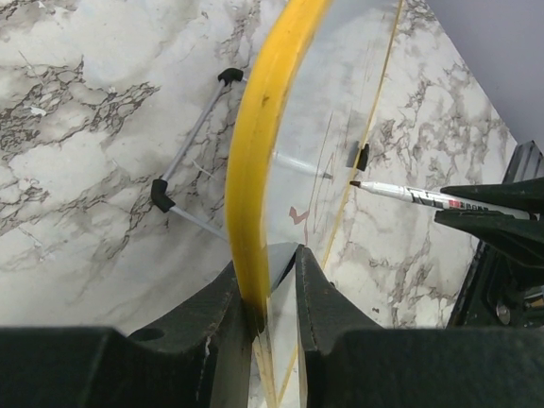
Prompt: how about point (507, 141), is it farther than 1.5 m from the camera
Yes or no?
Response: No.

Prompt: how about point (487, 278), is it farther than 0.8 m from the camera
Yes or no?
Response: No.

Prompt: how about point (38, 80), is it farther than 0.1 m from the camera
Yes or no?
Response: Yes.

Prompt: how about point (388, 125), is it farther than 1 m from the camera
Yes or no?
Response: No.

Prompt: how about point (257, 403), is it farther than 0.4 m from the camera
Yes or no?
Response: No.

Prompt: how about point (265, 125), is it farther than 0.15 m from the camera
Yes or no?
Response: No.

